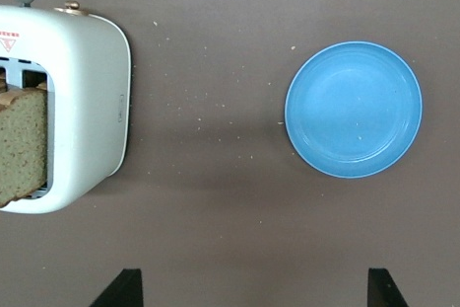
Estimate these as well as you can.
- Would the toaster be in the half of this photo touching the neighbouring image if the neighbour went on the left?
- yes
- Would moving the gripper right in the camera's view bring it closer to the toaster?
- no
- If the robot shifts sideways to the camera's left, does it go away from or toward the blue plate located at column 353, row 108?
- away from
